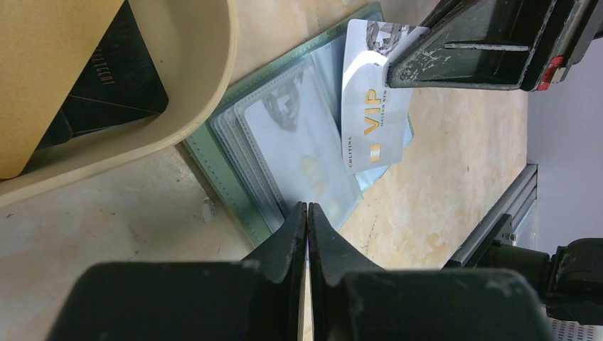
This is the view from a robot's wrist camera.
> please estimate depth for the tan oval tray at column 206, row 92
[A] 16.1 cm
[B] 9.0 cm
B
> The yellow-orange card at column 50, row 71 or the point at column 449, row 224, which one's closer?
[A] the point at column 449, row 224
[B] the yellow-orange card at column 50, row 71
B
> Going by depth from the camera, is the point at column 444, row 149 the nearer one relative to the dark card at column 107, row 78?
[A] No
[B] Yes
A
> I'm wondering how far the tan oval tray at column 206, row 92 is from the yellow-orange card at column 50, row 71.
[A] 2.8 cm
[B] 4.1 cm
B
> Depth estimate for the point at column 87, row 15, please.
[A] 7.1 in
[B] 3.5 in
B
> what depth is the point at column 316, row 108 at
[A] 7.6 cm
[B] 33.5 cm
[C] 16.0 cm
C
